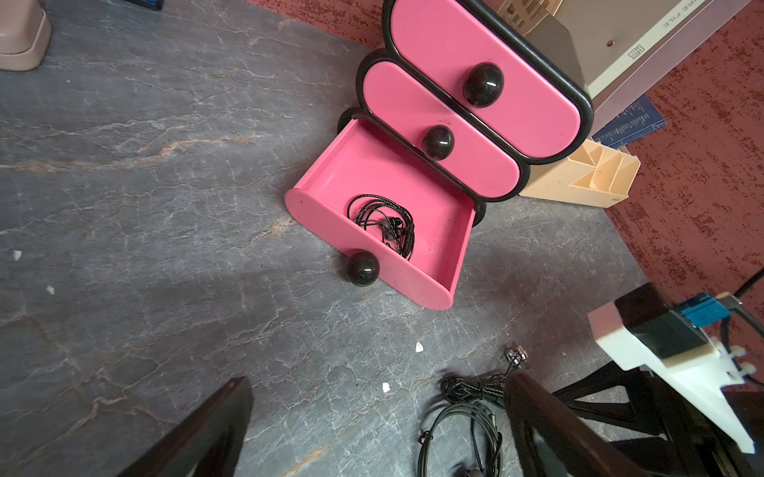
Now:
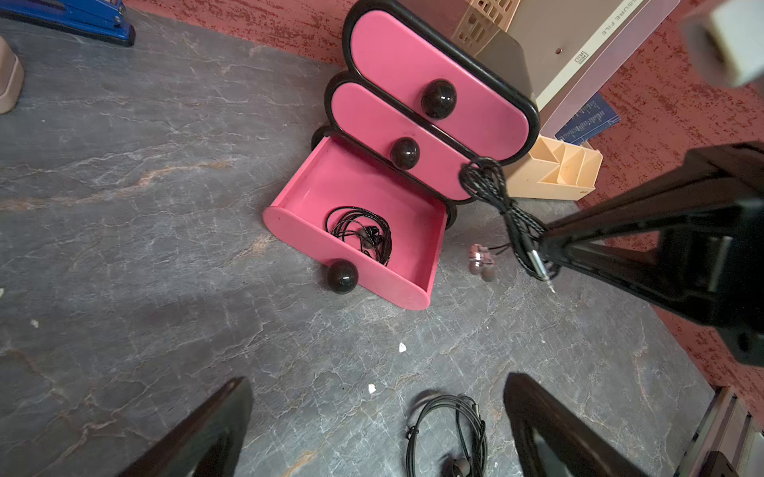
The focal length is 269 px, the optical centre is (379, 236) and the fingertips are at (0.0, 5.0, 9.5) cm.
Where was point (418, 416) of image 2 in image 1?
[434, 421]
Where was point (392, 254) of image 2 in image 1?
[414, 249]
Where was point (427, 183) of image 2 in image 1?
[457, 177]
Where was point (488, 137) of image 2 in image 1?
[532, 131]
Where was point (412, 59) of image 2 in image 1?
[458, 38]
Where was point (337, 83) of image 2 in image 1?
[372, 61]
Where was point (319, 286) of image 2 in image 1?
[338, 275]
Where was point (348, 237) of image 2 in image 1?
[370, 227]
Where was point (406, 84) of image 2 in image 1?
[448, 66]
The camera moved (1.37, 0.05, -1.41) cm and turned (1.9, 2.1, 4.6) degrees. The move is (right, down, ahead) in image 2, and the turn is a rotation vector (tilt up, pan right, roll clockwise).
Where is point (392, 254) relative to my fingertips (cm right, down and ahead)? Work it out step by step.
Match in image 1: (414, 249)
Lens distortion: small
With the camera's turn undone = (414, 249) rotated by (-1.9, -2.1, -4.6) degrees = (405, 255)
Disparity in x = 405 - 392 = 13 px
Pixels from centre = 405 - 379 = 26 px
Depth = (focal length * move right - pixels from centre * move ahead) / disparity = (269 * 1.37 - 26 * (-1.41)) / 13 = (368.53 - (-36.66)) / 13 = 405.19 / 13 = 31.2 cm
Right of the camera = (x - centre x) * depth / focal length = (392 - 379) * 31.2 / 269 = 1.5 cm
Down from the camera = (y - centre y) * depth / focal length = (254 - 236) * 31.2 / 269 = 2.1 cm
Offset = (right, down, depth) - fingertips = (1.5, 2.1, 31.2) - (0.0, 5.0, 9.5) = (1.5, -2.9, 21.7) cm
Between the fingers? no
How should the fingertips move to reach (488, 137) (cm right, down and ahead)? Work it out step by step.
Match in image 1: (532, 131)
Lens distortion: small
With the camera's turn undone = (532, 131) rotated by (-1.9, -2.1, -4.6) degrees = (509, 132)
Disparity in x = 509 - 488 = 21 px
Pixels from centre = 509 - 379 = 130 px
Depth = (focal length * move right - pixels from centre * move ahead) / disparity = (269 * 1.37 - 130 * (-1.41)) / 21 = (368.53 - (-183.3)) / 21 = 551.83 / 21 = 26.3 cm
Right of the camera: about 10.8 cm
Down from the camera: about -9.1 cm
Offset = (right, down, depth) - fingertips = (10.8, -9.1, 26.3) - (0.0, 5.0, 9.5) = (10.8, -14.1, 16.8) cm
Between the fingers? no
